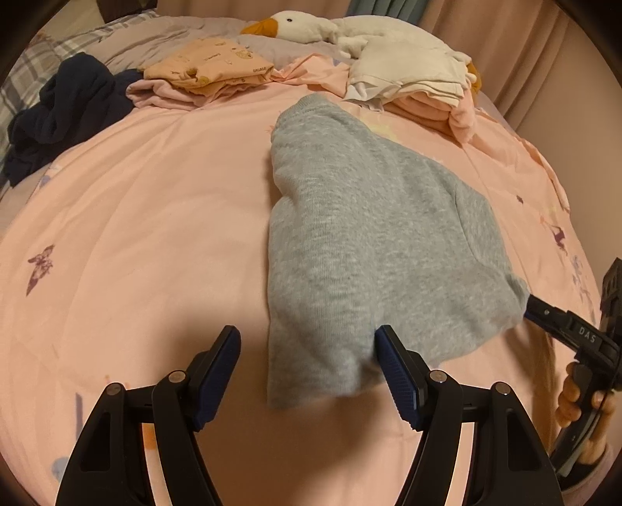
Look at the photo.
How far does the camera sit from the pink bed cover located at (156, 234)?
A. 10.3 cm
B. 16.4 cm
C. 6.4 cm
D. 4.0 cm
Answer: B. 16.4 cm
Give the depth of point (410, 246) relative to the camera.
A. 26.5 cm
B. 17.1 cm
C. 40.9 cm
Answer: B. 17.1 cm
Measure the straight-line distance from the pink bed cover located at (156, 234) to point (406, 102).
A. 73.1 cm
B. 21.9 cm
C. 32.7 cm
D. 48.9 cm
Answer: D. 48.9 cm
Depth check: is point (292, 395) in front of point (406, 102) from the camera's point of view?
A. Yes
B. No
Answer: A. Yes
Is it point (220, 69) or point (352, 108) that's farther from the camera?
A. point (352, 108)
B. point (220, 69)
Answer: A. point (352, 108)
Tell me the distance from the viewpoint to point (414, 91).
A. 55.5 cm
B. 32.9 cm
Answer: B. 32.9 cm
